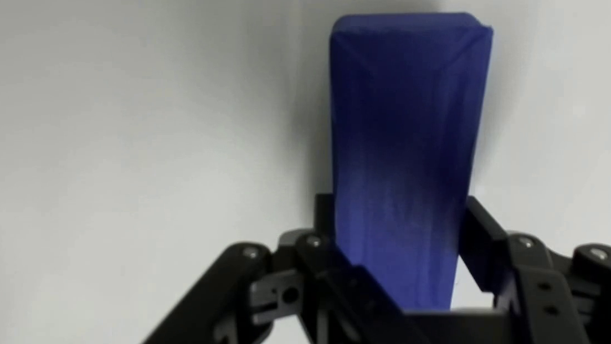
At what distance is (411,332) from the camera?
0.08 meters

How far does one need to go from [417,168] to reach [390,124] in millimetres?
20

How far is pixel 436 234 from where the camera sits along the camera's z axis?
0.15 meters

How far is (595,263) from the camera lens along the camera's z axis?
0.11 m

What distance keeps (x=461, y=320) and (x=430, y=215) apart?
0.06 meters

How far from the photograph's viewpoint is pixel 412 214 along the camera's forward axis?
0.499 ft

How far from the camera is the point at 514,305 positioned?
0.09m

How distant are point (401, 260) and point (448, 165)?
0.04 meters

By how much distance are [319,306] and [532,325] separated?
0.05 meters

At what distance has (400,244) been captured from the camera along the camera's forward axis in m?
0.16

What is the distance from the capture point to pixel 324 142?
184 mm

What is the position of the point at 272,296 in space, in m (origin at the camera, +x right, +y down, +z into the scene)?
(-0.009, 0.036, 0.116)

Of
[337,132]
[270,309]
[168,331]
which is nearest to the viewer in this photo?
[168,331]

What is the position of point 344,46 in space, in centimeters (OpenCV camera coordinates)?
(1.3, -4.0, 13.0)

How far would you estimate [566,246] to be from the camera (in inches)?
7.50

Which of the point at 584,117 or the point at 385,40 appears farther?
the point at 584,117

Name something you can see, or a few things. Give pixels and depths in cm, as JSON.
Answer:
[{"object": "dark-blue block", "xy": [407, 139], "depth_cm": 14.1}]

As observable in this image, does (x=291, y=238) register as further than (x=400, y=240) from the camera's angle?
No
